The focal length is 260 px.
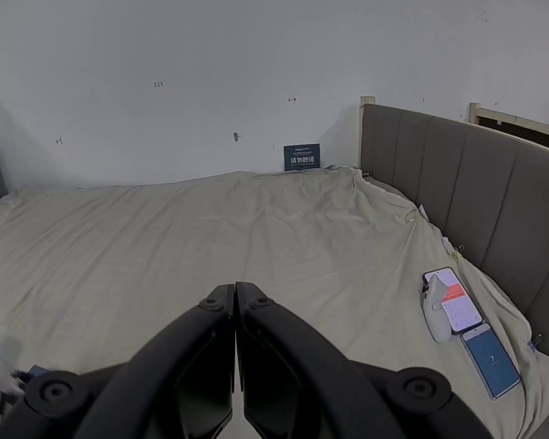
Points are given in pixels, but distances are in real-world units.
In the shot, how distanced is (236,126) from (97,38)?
83.9 cm

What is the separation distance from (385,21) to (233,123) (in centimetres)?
93.5

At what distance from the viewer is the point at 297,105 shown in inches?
43.22

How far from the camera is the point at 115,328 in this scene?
1.345 feet

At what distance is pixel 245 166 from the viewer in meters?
1.203

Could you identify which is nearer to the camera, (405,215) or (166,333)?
(166,333)

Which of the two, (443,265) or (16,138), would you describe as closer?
(443,265)

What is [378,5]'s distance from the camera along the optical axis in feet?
2.920

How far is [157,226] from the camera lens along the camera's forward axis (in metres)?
0.749

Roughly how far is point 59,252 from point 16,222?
1.488 ft

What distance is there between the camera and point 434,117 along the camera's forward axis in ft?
1.987

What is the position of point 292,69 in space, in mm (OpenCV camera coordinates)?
(97, -664, 1014)

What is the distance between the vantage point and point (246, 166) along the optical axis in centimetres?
120.4

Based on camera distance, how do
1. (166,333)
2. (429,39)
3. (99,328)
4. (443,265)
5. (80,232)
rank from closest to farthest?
(166,333)
(99,328)
(443,265)
(80,232)
(429,39)

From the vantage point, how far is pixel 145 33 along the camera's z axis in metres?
0.832

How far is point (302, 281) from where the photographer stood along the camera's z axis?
54.3 centimetres

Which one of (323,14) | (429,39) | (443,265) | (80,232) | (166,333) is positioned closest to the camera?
(166,333)

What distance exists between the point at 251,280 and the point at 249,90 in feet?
2.812

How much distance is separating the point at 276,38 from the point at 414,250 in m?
0.998

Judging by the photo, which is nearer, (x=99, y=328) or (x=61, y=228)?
(x=99, y=328)

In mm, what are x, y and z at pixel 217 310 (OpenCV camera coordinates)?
(-19, 33, 86)

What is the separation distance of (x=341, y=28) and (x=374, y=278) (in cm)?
108.2

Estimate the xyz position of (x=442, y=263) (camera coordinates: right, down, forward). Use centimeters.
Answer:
(39.7, 11.8, 52.7)
